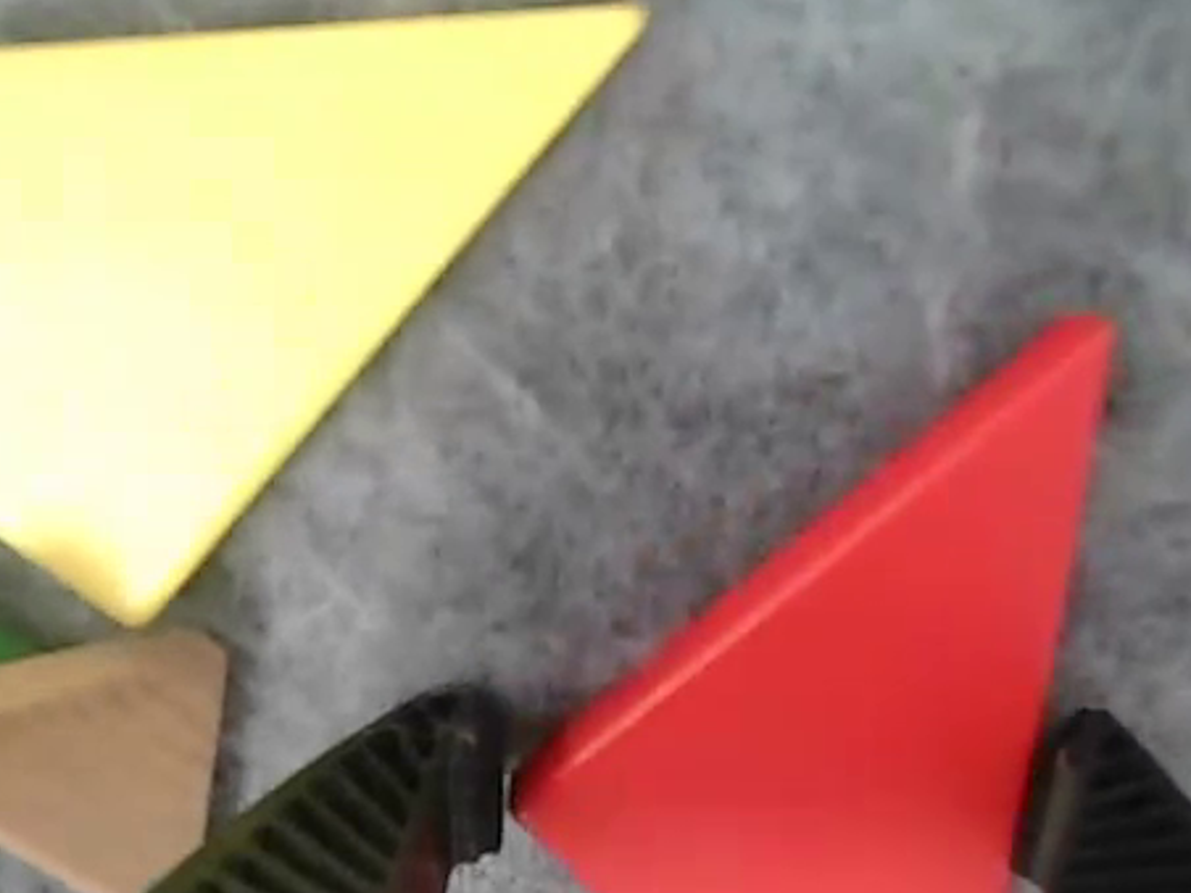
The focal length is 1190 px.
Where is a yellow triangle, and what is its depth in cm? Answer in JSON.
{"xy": [125, 254], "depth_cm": 9.9}
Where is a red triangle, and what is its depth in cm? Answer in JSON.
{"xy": [860, 678], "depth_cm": 11.0}
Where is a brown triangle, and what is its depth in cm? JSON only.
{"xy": [72, 738], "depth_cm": 10.4}
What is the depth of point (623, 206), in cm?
10.6
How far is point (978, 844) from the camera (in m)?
0.118
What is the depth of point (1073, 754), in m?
0.109
